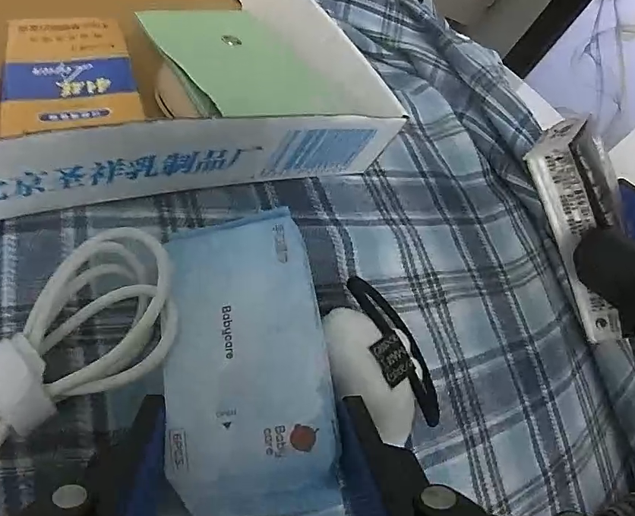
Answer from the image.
the point at (450,45) distance from viewpoint: 29.6 centimetres
the point at (534,229) distance from viewpoint: 27.8 centimetres
the point at (594,411) distance from viewpoint: 22.2 centimetres
